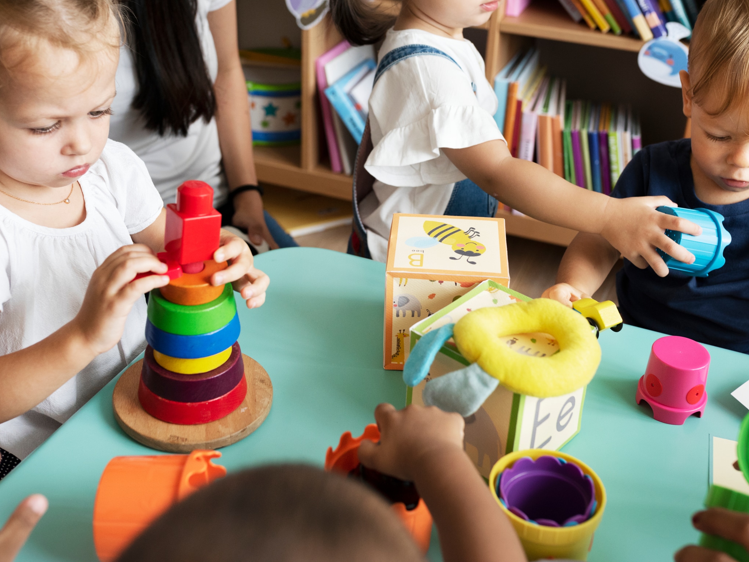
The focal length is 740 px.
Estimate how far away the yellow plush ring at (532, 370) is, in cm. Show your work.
Endpoints: (458, 348), (600, 348)
Physical size ≈ 12.5 cm
Size in the image = 600 − 458 = 142 px
Distance = focal length × physical size / size in the image = 740 × 12.5 / 142 = 65.1 cm
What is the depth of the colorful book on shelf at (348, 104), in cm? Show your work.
Endpoints: (372, 58), (357, 144)
Physical size ≈ 25.5 cm
Size in the image = √((372 − 357)² + (144 − 58)²) = 87 px
Distance = focal length × physical size / size in the image = 740 × 25.5 / 87 = 216.9 cm
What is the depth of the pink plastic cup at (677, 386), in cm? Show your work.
Endpoints: (673, 335), (673, 424)
Physical size ≈ 9.1 cm
Size in the image = 424 − 335 = 89 px
Distance = focal length × physical size / size in the image = 740 × 9.1 / 89 = 75.7 cm
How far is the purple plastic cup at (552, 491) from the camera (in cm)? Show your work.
Endpoints: (495, 489), (594, 489)
Physical size ≈ 8.3 cm
Size in the image = 594 − 495 = 99 px
Distance = focal length × physical size / size in the image = 740 × 8.3 / 99 = 62.0 cm
